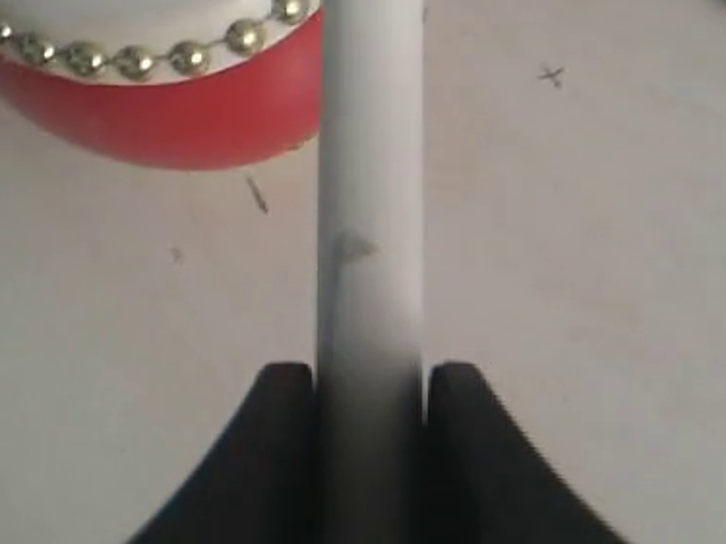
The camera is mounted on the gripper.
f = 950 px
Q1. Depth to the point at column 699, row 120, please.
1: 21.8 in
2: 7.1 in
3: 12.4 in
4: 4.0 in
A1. 3

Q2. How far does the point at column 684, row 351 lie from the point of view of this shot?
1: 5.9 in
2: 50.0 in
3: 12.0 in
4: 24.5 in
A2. 3

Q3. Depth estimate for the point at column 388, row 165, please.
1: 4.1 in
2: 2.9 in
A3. 1

